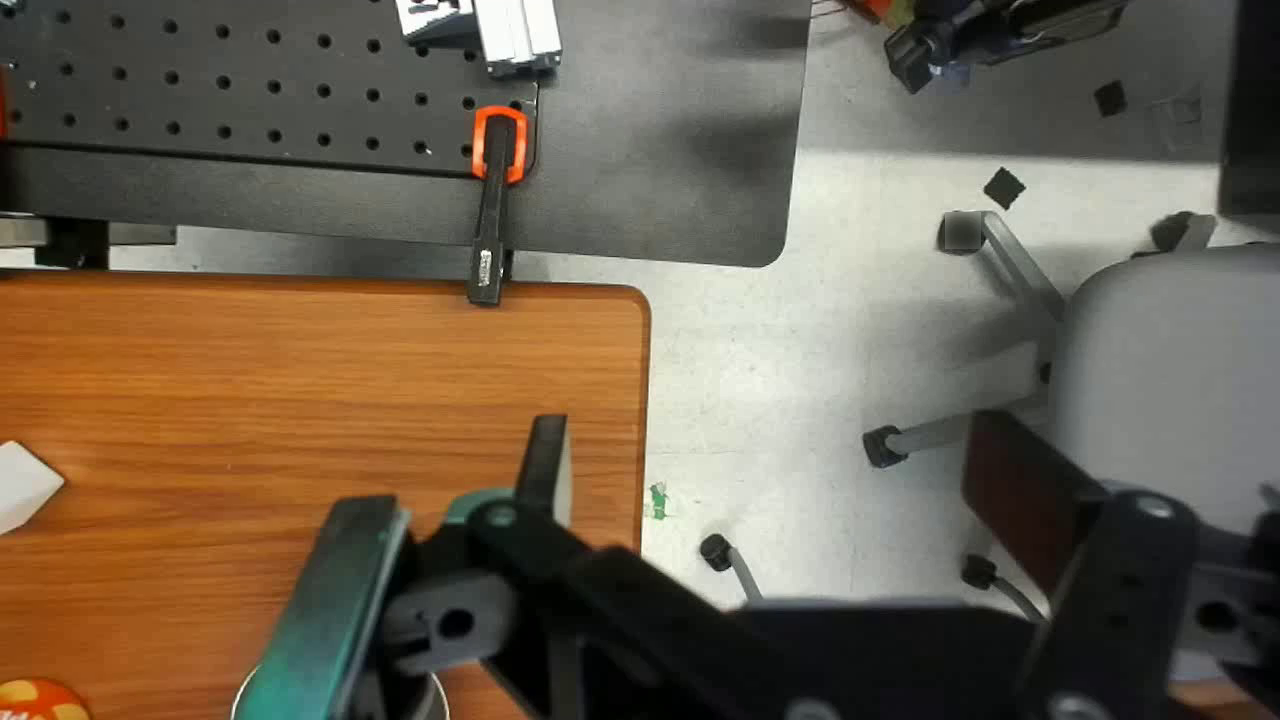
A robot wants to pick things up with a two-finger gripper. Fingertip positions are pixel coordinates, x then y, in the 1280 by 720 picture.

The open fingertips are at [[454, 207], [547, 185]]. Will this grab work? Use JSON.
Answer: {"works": true}

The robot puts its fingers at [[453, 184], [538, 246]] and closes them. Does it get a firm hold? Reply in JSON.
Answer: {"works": true}

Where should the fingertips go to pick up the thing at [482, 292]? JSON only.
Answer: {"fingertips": [[462, 203], [525, 210]]}

